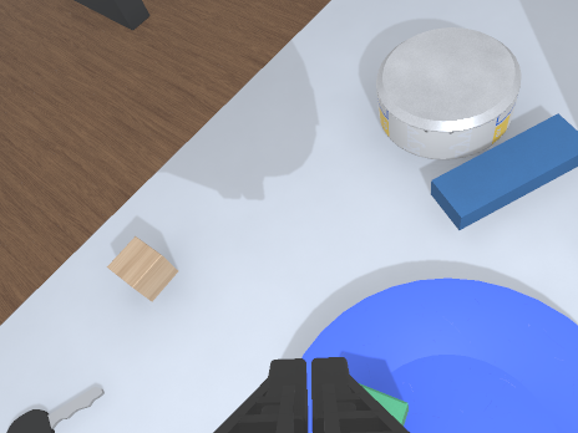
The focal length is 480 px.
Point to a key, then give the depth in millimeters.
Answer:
[41,428], 266 millimeters

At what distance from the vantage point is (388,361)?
0.782 ft

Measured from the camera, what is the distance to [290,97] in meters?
0.354

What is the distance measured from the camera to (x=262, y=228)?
0.994 ft

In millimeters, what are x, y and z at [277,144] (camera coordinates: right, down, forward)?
(-8, -49, 334)

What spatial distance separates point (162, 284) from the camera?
0.293 m

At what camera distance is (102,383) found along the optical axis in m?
0.275

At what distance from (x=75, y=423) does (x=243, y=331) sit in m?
0.103

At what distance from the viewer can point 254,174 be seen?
326 mm

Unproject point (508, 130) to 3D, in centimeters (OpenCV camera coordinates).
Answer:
(13.9, -5.5, 29.9)

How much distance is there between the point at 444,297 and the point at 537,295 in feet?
0.166

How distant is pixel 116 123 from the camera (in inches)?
51.53

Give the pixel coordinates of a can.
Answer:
[447,92]

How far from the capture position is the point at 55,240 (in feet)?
3.781

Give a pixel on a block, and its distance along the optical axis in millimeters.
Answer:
[143,269], 278 millimeters

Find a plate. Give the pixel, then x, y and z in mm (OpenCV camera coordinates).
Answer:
(506,406), at (102, 89, 218)
